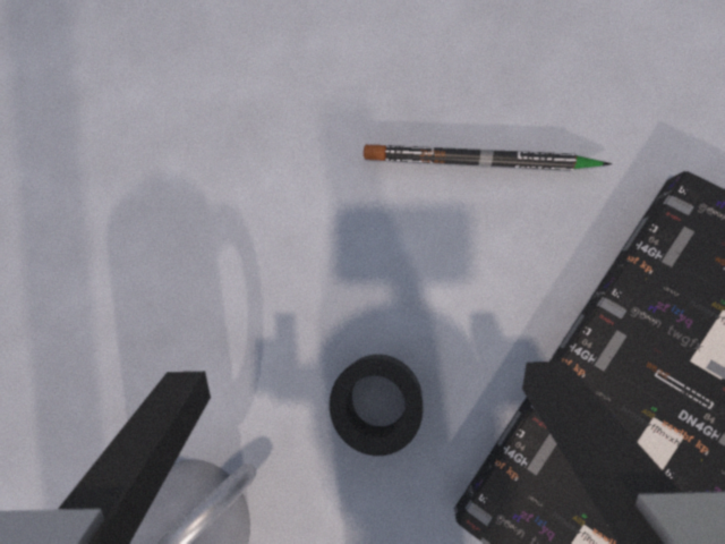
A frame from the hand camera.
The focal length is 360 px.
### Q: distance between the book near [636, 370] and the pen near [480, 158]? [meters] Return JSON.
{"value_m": 0.136}

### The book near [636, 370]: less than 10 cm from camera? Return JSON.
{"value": false}

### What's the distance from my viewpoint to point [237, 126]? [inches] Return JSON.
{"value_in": 9.6}

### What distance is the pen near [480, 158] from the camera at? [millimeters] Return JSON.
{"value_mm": 208}

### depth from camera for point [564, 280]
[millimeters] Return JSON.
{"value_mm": 203}

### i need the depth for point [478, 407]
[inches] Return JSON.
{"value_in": 8.0}

